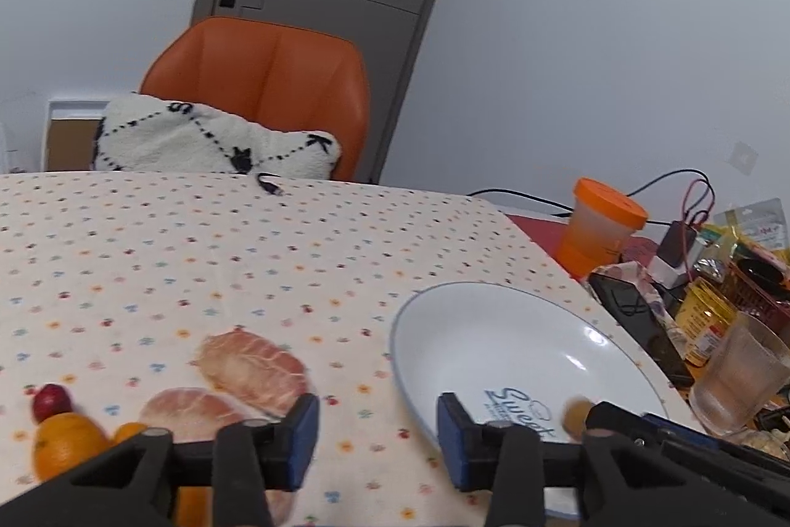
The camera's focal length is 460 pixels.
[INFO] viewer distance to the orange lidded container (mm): 494
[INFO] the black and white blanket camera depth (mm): 708
